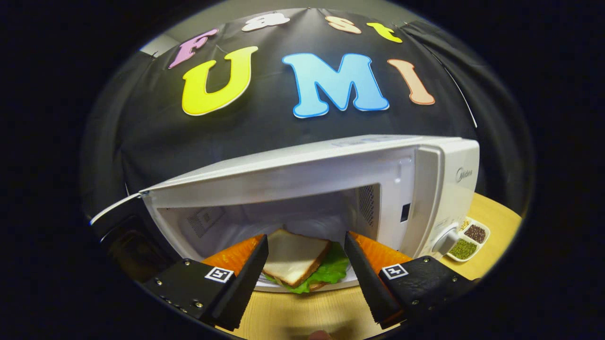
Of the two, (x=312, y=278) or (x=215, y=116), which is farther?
(x=215, y=116)

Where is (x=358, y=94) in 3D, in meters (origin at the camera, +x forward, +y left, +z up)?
(0.411, -0.176, 0.292)

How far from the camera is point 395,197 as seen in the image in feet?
0.376

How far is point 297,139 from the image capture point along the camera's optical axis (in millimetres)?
418

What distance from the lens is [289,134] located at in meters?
0.414

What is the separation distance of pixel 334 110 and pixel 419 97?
400 mm

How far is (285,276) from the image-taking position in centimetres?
16.0

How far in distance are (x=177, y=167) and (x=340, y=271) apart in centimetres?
56.6

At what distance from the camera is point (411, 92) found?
40.8 centimetres

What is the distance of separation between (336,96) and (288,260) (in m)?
0.488

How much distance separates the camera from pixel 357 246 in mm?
113

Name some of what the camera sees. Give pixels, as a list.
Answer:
- white microwave (439, 189)

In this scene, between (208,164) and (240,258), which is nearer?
(240,258)

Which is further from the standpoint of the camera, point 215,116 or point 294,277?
point 215,116

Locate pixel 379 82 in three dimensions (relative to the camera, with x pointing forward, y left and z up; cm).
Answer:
(40.4, -27.2, 36.8)

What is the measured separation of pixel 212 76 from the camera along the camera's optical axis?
351 millimetres

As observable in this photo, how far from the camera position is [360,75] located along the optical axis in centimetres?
39.7

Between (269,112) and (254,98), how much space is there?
73 mm
